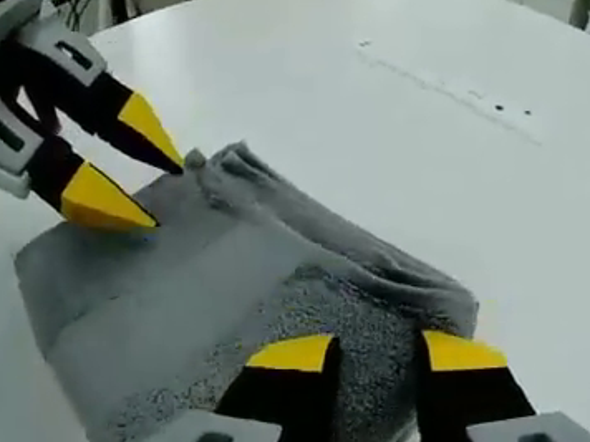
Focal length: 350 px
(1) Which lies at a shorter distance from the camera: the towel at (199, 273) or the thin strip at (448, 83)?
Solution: It looks like the towel is nearer.
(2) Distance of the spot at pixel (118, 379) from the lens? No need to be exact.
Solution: The spot at pixel (118, 379) sits about 13cm away.
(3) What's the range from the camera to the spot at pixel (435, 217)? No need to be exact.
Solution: 22cm.
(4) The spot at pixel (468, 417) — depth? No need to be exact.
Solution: I'd say 6cm.
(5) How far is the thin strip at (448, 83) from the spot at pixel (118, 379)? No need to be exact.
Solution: It's about 39cm.
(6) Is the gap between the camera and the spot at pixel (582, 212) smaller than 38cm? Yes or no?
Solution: Yes.
